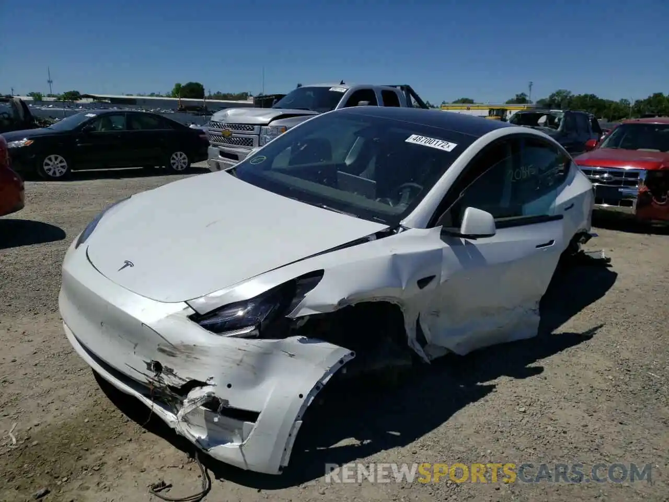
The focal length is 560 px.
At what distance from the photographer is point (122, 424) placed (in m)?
3.01

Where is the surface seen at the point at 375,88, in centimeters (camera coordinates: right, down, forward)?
(83, -333, 1145)

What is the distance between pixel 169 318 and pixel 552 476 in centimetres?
207

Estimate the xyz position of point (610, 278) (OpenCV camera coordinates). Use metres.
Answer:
(3.01, 0.30, 6.10)

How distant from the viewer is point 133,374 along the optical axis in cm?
265

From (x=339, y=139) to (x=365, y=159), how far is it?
1.54 ft

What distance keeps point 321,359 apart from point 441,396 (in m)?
1.20

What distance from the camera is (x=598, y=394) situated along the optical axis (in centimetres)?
365

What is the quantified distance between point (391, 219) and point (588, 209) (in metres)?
2.84

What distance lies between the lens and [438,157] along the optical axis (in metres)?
3.71

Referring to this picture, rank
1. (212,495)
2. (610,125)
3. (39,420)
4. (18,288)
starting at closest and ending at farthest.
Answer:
(212,495) → (39,420) → (18,288) → (610,125)

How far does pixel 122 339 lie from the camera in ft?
8.75

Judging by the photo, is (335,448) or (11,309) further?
(11,309)

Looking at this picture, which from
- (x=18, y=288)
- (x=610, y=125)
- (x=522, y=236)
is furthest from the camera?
(x=610, y=125)

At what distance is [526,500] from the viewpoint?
2.68 meters

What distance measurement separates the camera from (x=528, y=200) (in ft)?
13.8

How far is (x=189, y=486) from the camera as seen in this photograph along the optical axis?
102 inches

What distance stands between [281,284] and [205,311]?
375 mm

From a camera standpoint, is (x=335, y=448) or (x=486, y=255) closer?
(x=335, y=448)

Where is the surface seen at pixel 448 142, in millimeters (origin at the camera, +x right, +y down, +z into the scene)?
(775, -740, 3820)

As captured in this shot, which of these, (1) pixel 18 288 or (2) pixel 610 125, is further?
(2) pixel 610 125

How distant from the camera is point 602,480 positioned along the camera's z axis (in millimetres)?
2859

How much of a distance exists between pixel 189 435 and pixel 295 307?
0.74 m
